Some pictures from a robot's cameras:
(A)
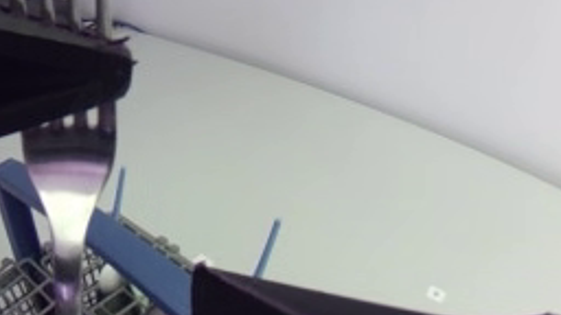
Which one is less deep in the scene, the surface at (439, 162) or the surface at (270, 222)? The surface at (270, 222).
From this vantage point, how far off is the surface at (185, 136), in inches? 25.6 inches.
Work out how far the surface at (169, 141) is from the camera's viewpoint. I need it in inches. 25.2 inches.
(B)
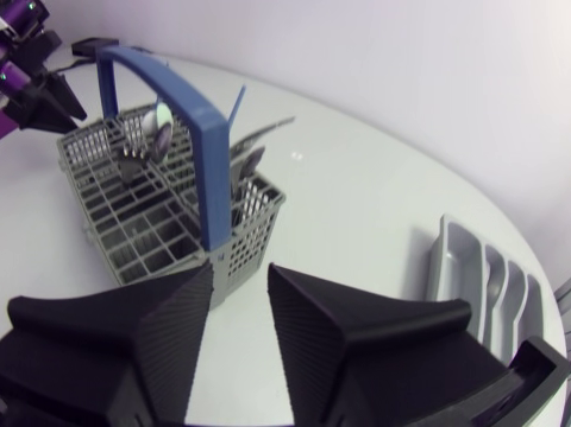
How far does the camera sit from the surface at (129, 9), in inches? 26.9 inches.
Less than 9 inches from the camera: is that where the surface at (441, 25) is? Nope.
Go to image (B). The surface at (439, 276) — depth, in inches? 11.5 inches.
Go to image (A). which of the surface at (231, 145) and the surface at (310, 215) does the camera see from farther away The surface at (231, 145).
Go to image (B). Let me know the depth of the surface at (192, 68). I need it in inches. 27.4 inches.
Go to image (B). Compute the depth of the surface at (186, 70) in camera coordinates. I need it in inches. 26.7 inches.
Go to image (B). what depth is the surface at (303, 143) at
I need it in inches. 20.1 inches.
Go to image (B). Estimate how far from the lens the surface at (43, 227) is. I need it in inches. 10.3 inches.
